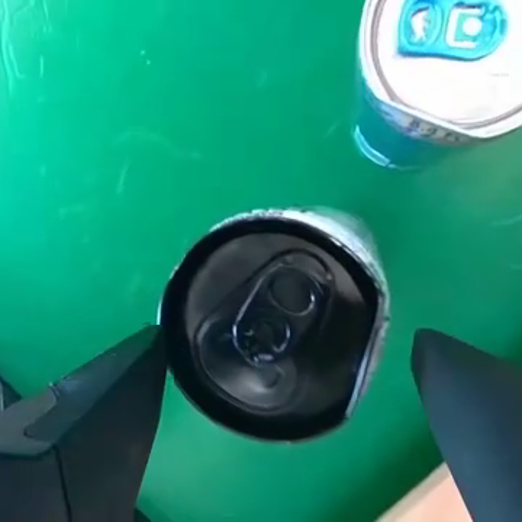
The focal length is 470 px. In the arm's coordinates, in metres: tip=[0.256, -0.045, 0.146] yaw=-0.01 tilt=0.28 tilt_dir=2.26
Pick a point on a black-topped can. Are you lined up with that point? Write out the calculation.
Black-topped can: at (273, 345)
Spot straight below the gripper: (291, 347)
Error right in the image ≈ -0.005 m
Error up in the image ≈ 0.001 m
Image right, in the arm's axes = (cos(yaw), sin(yaw)) = (cos(-0.01), sin(-0.01)) = (1.000, -0.010)
Image up, in the arm's axes = (-sin(yaw), cos(yaw)) = (0.010, 1.000)
Move = error right · image right + error up · image up = -0.005 · (1.000, -0.010) + 0.001 · (0.010, 1.000) = (-0.005, 0.001) m
Goal = tip + move = (0.256, -0.045) + (-0.005, 0.001) = (0.251, -0.044) m
Length of the move = √((-0.005)² + 0.001²) = 0.005 m
Lined up (within 0.02 m)? 0.005 < 0.02, so yes
